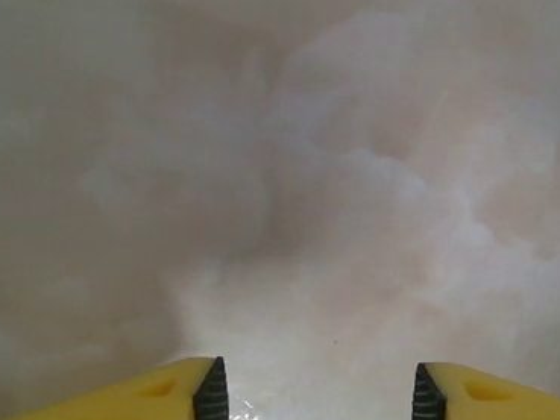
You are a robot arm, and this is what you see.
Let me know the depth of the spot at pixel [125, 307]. 9.7 cm
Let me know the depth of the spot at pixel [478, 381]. 8.2 cm
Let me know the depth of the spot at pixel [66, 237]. 9.0 cm
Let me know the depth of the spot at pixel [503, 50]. 12.4 cm
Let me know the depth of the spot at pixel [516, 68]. 12.7 cm
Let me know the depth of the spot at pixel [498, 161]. 13.1 cm
